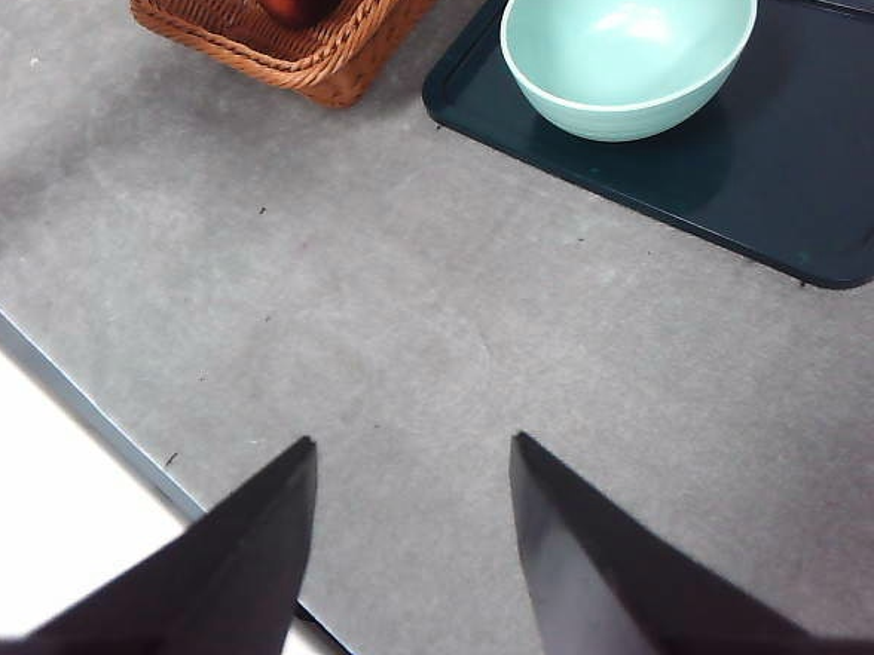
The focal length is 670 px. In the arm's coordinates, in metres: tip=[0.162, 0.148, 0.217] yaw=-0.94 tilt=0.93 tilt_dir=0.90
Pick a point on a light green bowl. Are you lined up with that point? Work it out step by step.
Light green bowl: at (625, 34)
Where the gripper would land if it went straight down: (560, 582)
Error right in the image ~ 0.068 m
Error up in the image ~ 0.285 m
Image right, in the arm's axes = (cos(yaw), sin(yaw)) = (cos(-0.94), sin(-0.94)) = (0.590, -0.808)
Image up, in the arm's axes = (-sin(yaw), cos(yaw)) = (0.808, 0.590)
Move = error right * image right + error up * image up = 0.068 * (0.590, -0.808) + 0.285 * (0.808, 0.590) = (0.270, 0.113) m
Goal = tip + move = (0.162, 0.148) + (0.270, 0.113) = (0.432, 0.261) m
Distance to move = sqrt(0.270**2 + 0.113**2) = 0.293 m
Lined up (within 0.02 m)? 0.293 >= 0.02, so no
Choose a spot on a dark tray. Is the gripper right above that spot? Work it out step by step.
Dark tray: at (766, 173)
Where the gripper would land if it went straight down: (560, 582)
Error right in the image ~ 0.120 m
Error up in the image ~ 0.185 m
Image right, in the arm's axes = (cos(yaw), sin(yaw)) = (cos(-0.94), sin(-0.94)) = (0.590, -0.808)
Image up, in the arm's axes = (-sin(yaw), cos(yaw)) = (0.808, 0.590)
Move = error right * image right + error up * image up = 0.120 * (0.590, -0.808) + 0.185 * (0.808, 0.590) = (0.220, 0.012) m
Goal = tip + move = (0.162, 0.148) + (0.220, 0.012) = (0.382, 0.160) m
Distance to move = sqrt(0.220**2 + 0.012**2) = 0.220 m
Lined up (within 0.02 m)? 0.220 >= 0.02, so no
